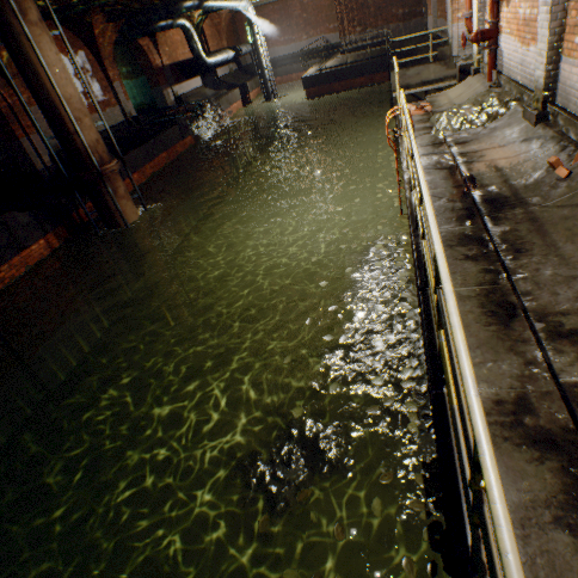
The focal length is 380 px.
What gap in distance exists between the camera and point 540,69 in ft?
18.0

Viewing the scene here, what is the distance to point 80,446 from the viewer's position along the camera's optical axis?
10.0 metres

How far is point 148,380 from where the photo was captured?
1156 cm

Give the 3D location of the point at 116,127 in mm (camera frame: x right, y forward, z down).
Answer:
(-7605, 16824, -7195)

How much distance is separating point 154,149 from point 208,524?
13561 millimetres

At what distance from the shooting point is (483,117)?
7.05 meters

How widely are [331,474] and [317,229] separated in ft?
37.7

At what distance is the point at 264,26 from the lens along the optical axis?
101ft

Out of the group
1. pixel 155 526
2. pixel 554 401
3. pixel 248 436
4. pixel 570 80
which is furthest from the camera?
pixel 248 436

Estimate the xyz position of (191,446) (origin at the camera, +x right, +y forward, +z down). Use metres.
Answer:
(-2.37, 9.71, 3.82)

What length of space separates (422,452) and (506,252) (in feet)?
15.5

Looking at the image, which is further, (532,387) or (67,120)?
(67,120)

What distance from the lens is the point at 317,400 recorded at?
960 centimetres

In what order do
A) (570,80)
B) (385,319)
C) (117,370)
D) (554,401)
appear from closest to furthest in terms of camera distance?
(554,401) → (570,80) → (385,319) → (117,370)

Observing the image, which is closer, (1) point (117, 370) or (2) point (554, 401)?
(2) point (554, 401)

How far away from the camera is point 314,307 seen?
41.9 feet

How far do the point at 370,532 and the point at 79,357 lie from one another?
9.39 metres

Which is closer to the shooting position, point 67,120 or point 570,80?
point 570,80

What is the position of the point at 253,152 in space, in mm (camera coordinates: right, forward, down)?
(-2454, 26554, -9700)

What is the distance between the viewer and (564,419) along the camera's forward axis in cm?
252

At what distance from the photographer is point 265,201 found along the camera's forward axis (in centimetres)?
2118

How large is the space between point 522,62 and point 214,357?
34.2ft

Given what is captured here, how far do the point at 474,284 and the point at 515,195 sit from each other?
5.91 ft
